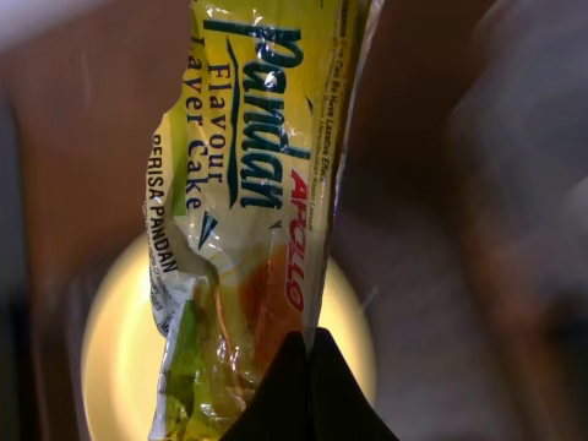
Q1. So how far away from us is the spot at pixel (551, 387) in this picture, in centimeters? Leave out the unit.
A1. 20.6

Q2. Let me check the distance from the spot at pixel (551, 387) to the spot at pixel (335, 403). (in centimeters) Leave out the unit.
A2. 20.3

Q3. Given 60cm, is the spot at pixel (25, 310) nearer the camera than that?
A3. Yes.

